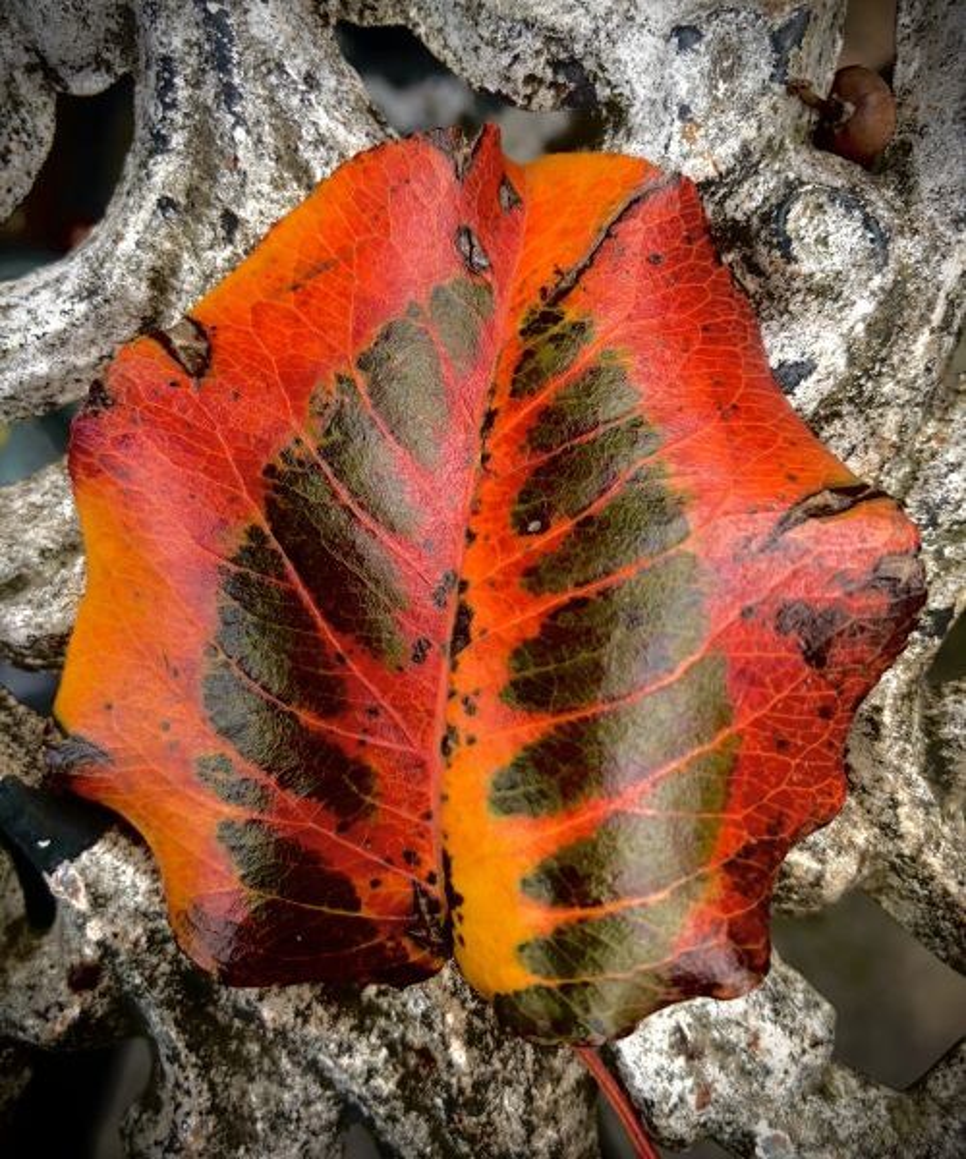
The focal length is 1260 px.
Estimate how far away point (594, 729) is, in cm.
9.7
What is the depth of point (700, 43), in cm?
12.8
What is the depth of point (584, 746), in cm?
9.7
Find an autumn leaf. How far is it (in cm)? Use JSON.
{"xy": [470, 593], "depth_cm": 9.9}
